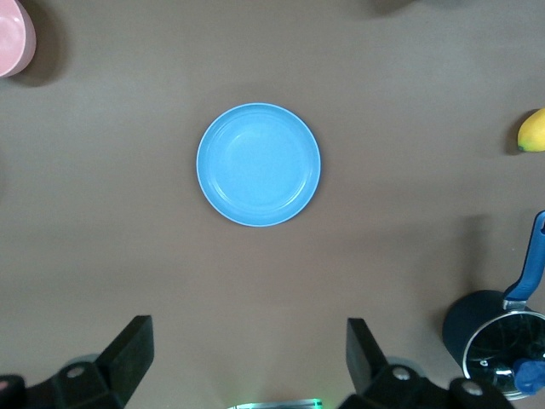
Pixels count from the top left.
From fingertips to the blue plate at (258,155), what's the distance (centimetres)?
approximately 40.7 cm
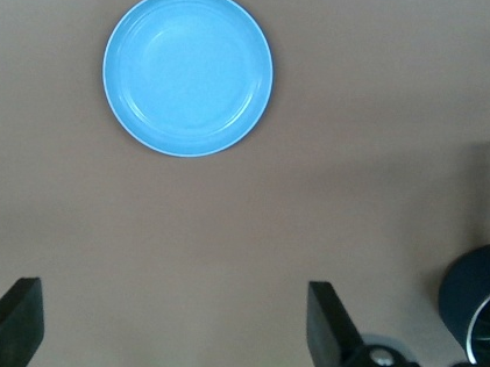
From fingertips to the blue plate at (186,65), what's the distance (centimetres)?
approximately 40.6 cm
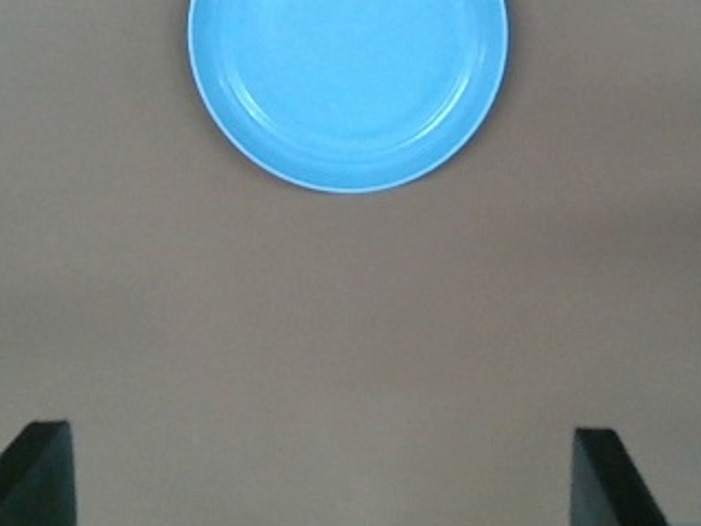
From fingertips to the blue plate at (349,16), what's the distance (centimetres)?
approximately 40.6 cm
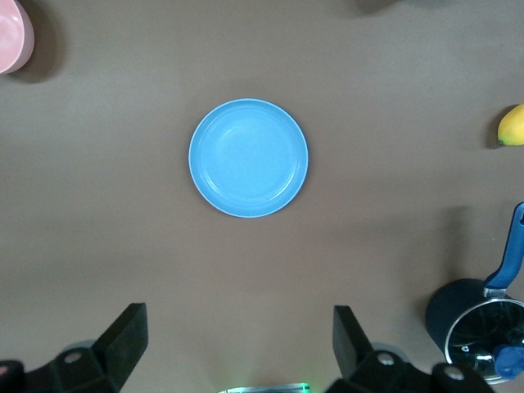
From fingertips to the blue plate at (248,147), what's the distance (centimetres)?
approximately 40.7 cm
